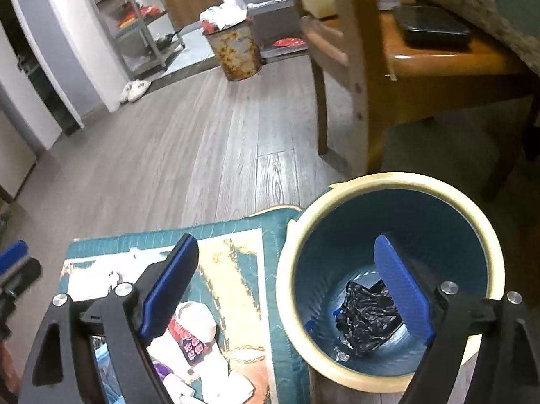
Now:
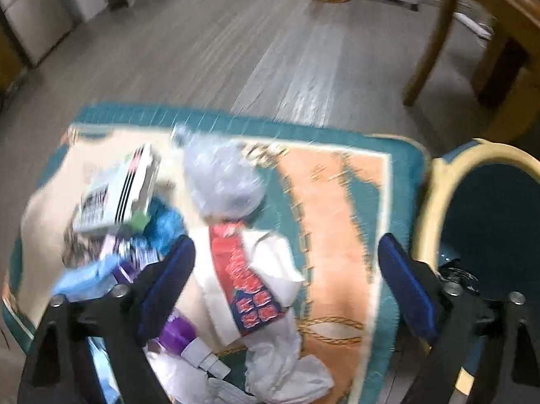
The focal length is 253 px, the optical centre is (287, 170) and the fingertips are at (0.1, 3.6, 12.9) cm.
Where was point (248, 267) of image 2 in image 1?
[183, 325]
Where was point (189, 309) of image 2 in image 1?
[161, 357]
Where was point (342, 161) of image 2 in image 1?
[229, 245]
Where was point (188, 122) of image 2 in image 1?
[138, 243]
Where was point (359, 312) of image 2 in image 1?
[258, 339]
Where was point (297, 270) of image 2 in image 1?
[215, 321]
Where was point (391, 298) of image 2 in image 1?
[278, 326]
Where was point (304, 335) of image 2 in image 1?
[229, 360]
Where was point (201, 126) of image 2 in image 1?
[146, 245]
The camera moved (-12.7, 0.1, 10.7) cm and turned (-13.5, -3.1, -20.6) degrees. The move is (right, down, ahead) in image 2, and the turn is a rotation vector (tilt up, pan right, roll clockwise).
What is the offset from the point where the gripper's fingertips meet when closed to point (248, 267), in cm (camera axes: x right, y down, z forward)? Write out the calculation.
Match in image 1: (183, 325)
Lens distortion: too large to triangulate
Depth by eye ~ 17.3 cm
Right of the camera ~ -2.8 cm
Down from the camera ~ 7.1 cm
Offset = (right, down, depth) - fingertips = (-2.8, 7.1, 17.3) - (0.1, 3.6, 12.9) = (-2.9, 3.5, 4.4) cm
Between the fingers? no
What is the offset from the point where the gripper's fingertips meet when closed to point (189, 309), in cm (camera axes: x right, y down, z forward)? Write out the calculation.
Match in image 1: (161, 357)
Lens distortion: too large to triangulate
Depth by eye ~ 17.6 cm
Right of the camera ~ -8.2 cm
Down from the camera ~ 11.7 cm
Offset = (right, down, depth) - fingertips = (-8.2, 11.7, 17.6) - (0.1, 3.6, 12.9) = (-8.3, 8.1, 4.7) cm
Between the fingers? no
